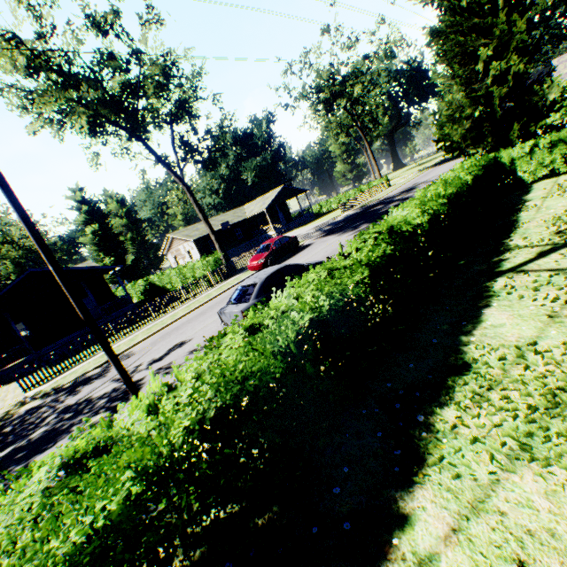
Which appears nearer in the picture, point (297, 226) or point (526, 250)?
point (526, 250)

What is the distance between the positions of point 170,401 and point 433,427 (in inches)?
135

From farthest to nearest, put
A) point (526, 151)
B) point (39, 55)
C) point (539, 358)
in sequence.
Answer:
1. point (39, 55)
2. point (526, 151)
3. point (539, 358)

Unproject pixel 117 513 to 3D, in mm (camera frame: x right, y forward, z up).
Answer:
(-1353, 2309, -1872)

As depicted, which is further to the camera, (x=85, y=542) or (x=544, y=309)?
(x=544, y=309)

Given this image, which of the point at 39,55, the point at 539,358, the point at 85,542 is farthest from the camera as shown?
the point at 39,55

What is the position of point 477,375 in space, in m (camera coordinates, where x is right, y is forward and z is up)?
(2.86, 4.18, -1.35)

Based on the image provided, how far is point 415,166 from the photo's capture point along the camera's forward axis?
71.3m

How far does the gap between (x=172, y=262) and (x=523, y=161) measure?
44295 millimetres

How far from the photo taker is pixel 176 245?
42500mm

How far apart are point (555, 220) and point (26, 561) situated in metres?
12.2

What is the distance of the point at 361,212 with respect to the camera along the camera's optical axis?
29.0 m

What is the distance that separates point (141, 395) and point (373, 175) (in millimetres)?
76319

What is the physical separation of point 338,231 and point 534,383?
20.1 meters

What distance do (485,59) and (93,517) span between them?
23.4m

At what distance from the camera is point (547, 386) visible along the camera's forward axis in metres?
3.65

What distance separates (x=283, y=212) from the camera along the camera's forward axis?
50.7 meters

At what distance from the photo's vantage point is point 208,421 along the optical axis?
9.43 ft

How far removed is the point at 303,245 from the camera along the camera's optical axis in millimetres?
23891

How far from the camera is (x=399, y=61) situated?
79.7 m

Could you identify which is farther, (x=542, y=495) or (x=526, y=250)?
(x=526, y=250)

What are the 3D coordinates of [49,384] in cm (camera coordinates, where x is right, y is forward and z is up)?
(-1171, 1416, -507)

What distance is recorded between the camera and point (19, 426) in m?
10.4
